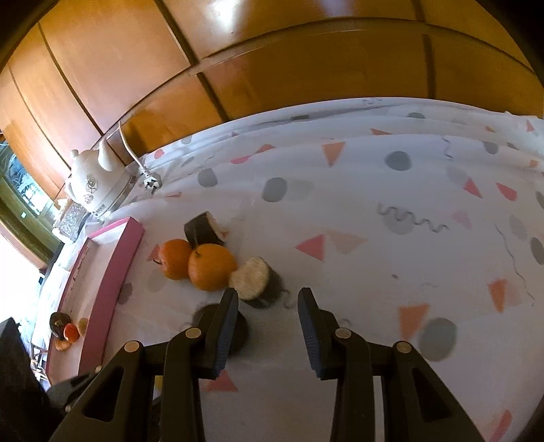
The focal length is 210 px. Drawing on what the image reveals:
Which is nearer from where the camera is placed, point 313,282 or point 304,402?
point 304,402

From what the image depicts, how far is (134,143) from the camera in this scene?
1.389ft

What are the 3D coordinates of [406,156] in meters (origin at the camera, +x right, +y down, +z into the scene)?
(0.144, -0.084, 0.170)

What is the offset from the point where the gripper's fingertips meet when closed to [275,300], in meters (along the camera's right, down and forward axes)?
(0.005, 0.010, 0.019)

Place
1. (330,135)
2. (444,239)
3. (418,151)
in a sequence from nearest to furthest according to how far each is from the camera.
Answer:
(444,239) → (418,151) → (330,135)

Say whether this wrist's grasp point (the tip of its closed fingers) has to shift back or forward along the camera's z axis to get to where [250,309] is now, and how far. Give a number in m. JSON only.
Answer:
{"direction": "forward", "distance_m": 0.022}

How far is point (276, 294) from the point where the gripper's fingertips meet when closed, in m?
0.021

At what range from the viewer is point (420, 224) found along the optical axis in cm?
13.9

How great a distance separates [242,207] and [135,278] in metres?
0.157

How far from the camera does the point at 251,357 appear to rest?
12.7 centimetres

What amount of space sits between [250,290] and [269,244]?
0.054 metres

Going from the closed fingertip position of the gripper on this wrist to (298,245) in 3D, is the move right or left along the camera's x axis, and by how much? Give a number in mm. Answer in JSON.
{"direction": "right", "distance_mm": 24}

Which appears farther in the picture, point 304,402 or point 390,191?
point 390,191

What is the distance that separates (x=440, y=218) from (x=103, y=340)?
364mm

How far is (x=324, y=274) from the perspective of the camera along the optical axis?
5.82 inches

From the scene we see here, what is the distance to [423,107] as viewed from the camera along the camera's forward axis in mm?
206

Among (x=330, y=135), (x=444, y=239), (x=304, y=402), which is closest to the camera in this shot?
(x=304, y=402)

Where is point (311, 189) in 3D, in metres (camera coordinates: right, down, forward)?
(0.044, -0.047, 0.201)

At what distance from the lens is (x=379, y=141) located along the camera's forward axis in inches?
6.94

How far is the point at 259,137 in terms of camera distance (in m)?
0.300

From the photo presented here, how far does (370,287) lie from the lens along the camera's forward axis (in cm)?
12.9

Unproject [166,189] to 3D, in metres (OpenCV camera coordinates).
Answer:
(-0.159, -0.075, 0.295)

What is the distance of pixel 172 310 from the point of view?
17.1 centimetres

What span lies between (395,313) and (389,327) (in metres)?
0.010

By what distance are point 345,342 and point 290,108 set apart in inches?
13.38

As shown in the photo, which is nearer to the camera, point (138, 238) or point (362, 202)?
point (362, 202)

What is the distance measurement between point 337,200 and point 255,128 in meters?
0.222
